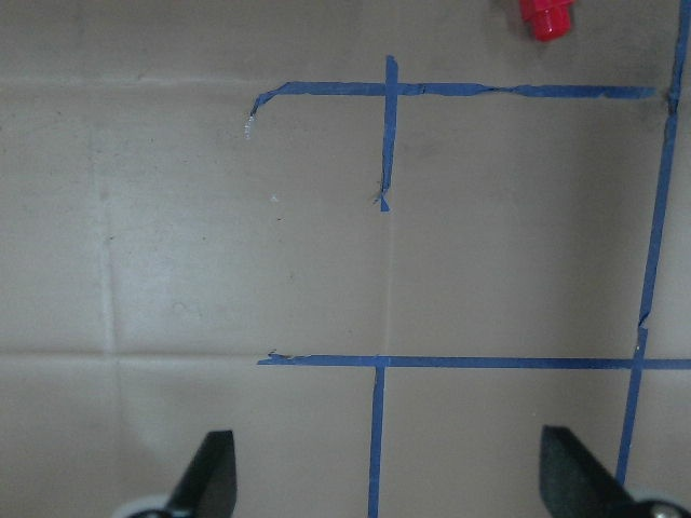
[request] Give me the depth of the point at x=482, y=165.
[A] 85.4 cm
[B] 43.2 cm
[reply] B
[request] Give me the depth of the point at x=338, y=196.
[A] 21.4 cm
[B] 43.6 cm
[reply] B
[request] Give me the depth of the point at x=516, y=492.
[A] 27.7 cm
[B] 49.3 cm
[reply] B
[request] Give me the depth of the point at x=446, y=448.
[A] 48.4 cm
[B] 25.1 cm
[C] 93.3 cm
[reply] A
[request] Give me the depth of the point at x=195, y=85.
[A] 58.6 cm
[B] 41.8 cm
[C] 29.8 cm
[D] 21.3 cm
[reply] B
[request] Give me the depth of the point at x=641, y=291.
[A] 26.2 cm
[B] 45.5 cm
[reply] B
